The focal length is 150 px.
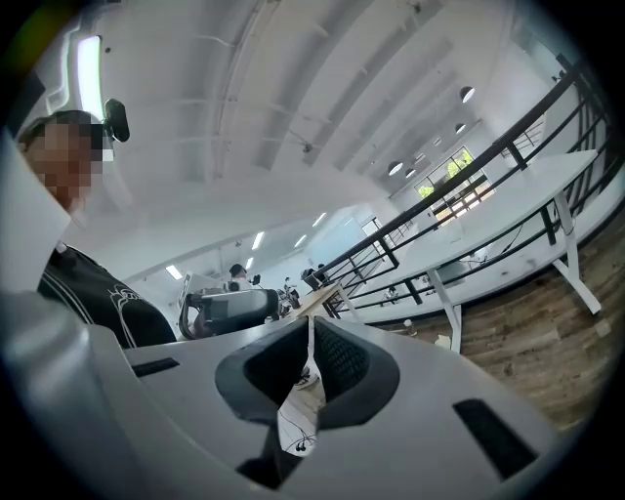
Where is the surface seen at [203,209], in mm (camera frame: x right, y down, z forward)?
(-1928, -660, 2230)

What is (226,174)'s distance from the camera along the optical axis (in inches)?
104.63

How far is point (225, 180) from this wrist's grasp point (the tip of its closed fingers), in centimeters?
343.3

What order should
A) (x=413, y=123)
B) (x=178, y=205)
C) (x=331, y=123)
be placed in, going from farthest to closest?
(x=413, y=123) > (x=331, y=123) > (x=178, y=205)

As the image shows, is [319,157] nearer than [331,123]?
No

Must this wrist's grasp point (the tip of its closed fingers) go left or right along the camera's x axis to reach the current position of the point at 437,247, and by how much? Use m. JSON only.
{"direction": "right", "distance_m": 0.741}

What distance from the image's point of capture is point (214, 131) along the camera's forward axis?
1.672m

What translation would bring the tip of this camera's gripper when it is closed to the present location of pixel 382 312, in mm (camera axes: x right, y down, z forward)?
(982, 875, 1747)

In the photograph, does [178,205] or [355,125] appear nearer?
[178,205]

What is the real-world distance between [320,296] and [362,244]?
812 mm

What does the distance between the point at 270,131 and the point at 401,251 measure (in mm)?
5282

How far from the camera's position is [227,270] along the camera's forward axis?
6.632 m

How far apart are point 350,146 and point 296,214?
3219mm

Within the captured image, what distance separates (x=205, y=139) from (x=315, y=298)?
289.6cm

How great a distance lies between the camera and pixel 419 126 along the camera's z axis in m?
4.173

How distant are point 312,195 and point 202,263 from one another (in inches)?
191.42

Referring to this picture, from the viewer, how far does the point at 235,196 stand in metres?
2.697

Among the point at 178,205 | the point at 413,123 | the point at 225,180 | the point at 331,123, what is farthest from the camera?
the point at 413,123

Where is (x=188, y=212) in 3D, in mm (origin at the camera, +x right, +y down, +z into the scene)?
(-2112, -587, 2060)

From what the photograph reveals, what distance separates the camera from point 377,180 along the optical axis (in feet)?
22.588

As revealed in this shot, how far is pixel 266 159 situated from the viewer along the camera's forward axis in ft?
10.377

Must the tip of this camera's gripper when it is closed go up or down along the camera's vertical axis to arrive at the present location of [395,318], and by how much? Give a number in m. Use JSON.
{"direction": "down", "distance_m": 0.783}

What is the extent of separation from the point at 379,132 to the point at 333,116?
2049mm

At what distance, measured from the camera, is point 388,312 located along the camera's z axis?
1767 mm

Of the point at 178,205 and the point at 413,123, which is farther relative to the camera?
the point at 413,123

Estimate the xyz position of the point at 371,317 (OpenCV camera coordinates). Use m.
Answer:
(0.842, 1.017, 1.910)

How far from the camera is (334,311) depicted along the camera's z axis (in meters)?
2.636
